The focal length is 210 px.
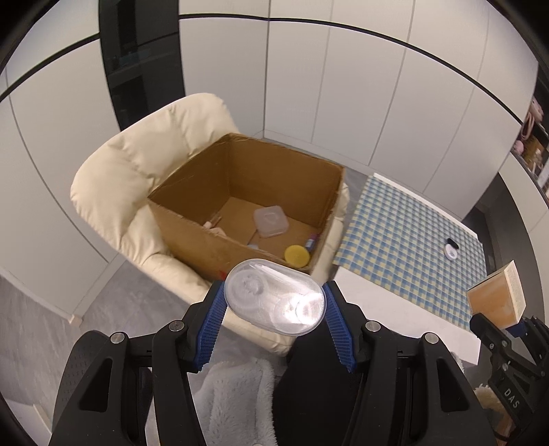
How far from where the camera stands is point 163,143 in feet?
1.451

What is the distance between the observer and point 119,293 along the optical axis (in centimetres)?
81.0

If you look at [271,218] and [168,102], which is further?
[168,102]

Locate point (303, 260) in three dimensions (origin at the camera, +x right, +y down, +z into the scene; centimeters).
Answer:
(6.3, 6.1, 44.8)

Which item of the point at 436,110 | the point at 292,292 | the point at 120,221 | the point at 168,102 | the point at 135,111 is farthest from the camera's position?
the point at 436,110

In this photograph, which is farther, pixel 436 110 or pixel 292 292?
pixel 436 110

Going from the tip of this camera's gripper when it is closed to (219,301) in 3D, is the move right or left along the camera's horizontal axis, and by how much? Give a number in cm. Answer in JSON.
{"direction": "left", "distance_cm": 2.8}

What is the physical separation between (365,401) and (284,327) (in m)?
0.070

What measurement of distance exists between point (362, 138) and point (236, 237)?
47.71 inches

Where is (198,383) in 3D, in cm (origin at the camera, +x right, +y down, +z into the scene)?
(-29.1, 58.9, 62.7)

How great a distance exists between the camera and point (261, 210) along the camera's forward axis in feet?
1.857

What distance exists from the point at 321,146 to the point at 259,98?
1.970ft

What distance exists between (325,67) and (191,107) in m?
1.054

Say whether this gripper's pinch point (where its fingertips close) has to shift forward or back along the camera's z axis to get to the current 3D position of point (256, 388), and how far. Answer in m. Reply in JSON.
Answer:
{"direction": "forward", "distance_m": 0.145}

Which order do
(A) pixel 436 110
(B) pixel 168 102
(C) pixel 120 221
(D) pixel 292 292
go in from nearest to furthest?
(D) pixel 292 292
(C) pixel 120 221
(B) pixel 168 102
(A) pixel 436 110

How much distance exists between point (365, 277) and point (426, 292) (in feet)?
0.640

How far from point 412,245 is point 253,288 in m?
0.580

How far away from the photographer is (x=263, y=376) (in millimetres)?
301

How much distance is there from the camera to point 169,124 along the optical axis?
0.447 metres

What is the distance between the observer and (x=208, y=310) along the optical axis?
8.7 cm

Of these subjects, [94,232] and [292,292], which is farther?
[94,232]

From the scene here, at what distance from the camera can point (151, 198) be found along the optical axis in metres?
0.322

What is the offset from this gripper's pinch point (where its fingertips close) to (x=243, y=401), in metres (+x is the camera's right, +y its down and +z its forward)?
(-0.048, 0.228, 0.117)

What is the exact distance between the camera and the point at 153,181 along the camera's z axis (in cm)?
44.5

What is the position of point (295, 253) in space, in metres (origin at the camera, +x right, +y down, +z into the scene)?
(0.047, 0.047, 0.456)

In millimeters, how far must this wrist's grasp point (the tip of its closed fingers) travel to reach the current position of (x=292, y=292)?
20

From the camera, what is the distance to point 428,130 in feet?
3.124
